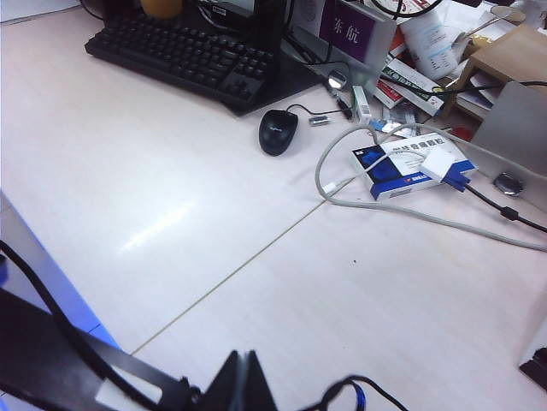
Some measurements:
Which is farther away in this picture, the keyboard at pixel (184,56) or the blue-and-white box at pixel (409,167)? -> The keyboard is the more distant one.
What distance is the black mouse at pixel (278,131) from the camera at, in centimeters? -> That's 64.4 cm.
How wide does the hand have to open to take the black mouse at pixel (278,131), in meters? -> About 0.061 m, judging by the image.
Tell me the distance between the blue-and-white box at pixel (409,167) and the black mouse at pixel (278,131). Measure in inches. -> Somewhere around 8.8 in.
